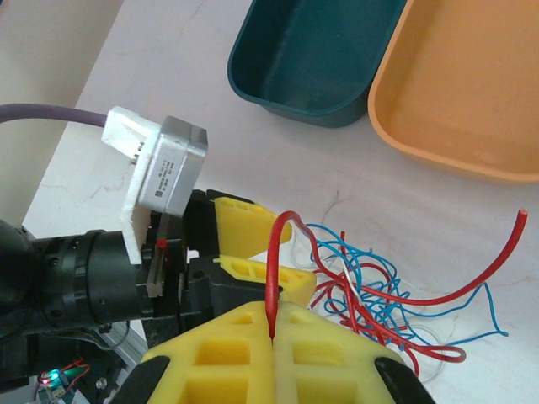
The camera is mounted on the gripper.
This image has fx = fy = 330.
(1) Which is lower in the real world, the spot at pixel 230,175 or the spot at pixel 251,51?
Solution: The one that's lower is the spot at pixel 230,175.
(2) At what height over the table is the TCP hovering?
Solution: The fingertips are 25 centimetres off the table.
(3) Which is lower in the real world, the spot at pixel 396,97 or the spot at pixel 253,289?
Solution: Of the spot at pixel 396,97 and the spot at pixel 253,289, the spot at pixel 396,97 is lower.
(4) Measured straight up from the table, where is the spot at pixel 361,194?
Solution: Relative to the table, the height of the spot at pixel 361,194 is 0 centimetres.
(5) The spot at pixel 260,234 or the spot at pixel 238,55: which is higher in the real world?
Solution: Of the spot at pixel 260,234 and the spot at pixel 238,55, the spot at pixel 260,234 is higher.
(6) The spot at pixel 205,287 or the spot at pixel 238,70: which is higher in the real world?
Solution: The one that's higher is the spot at pixel 205,287.
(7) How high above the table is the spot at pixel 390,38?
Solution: Measured up from the table, the spot at pixel 390,38 is at 6 centimetres.
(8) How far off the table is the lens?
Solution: The camera is 34 centimetres above the table.
